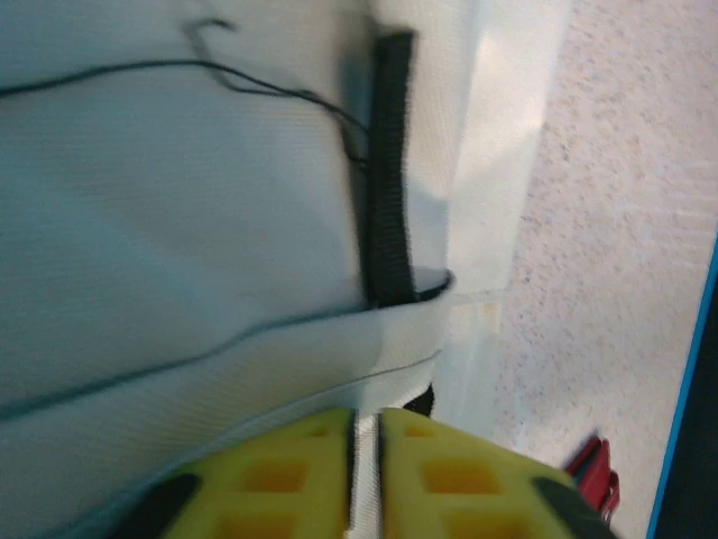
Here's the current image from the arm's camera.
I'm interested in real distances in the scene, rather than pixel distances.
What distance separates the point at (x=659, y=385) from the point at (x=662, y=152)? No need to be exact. roughly 22 cm
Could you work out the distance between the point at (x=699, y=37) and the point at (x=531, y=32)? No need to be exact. approx 21 cm
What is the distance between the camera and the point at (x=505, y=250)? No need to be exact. I'd estimate 22 cm.
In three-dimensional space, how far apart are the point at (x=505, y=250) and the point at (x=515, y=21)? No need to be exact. That's roughly 10 cm.
